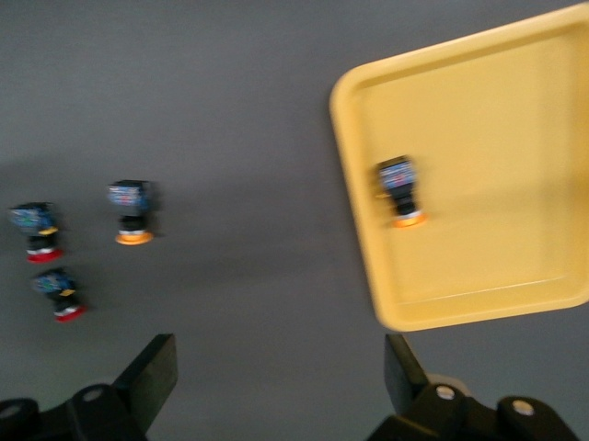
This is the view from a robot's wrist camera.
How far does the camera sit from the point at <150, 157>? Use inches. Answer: Close to 17.2 in.
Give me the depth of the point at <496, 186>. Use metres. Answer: The camera is 0.408 m from the point at <496, 186>.
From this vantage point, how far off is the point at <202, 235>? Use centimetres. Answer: I'd say 47.3 cm.
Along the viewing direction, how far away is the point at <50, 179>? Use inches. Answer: I'd say 18.2 in.
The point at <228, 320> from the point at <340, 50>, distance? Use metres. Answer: approx 0.388 m
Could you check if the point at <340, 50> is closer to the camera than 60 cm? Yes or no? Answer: Yes.
